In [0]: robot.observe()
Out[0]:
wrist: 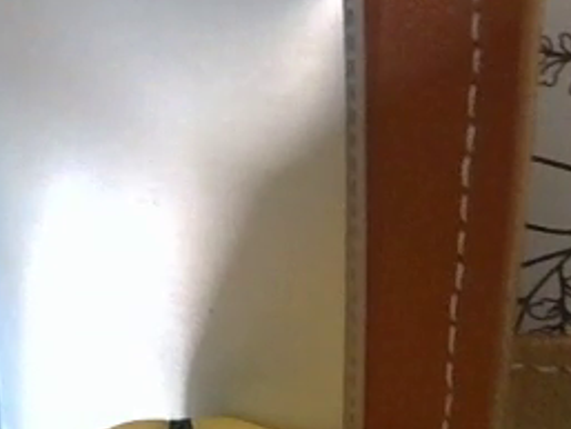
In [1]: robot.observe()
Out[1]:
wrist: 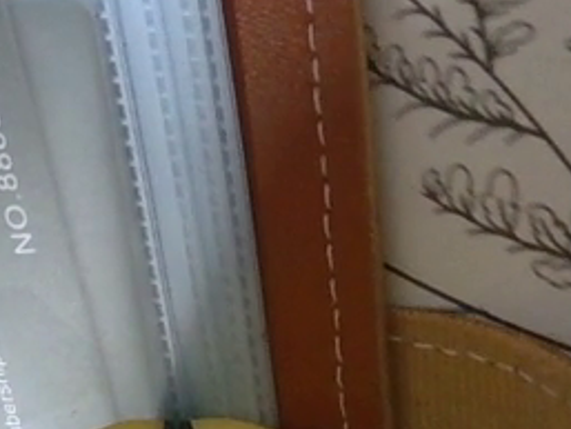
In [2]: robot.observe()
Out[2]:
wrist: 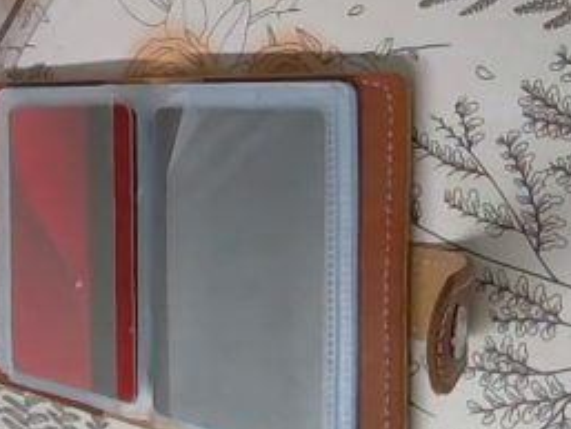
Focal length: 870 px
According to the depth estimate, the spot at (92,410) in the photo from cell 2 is 27.2 centimeters from the camera.
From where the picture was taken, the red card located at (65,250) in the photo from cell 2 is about 26.1 centimeters away.
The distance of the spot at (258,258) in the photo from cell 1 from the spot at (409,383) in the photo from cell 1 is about 1.9 centimeters.
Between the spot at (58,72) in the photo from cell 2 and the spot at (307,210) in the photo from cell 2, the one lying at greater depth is the spot at (58,72) in the photo from cell 2.
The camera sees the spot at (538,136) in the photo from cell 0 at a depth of 9.3 centimeters.
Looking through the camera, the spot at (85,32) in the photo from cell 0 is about 9.4 centimeters away.
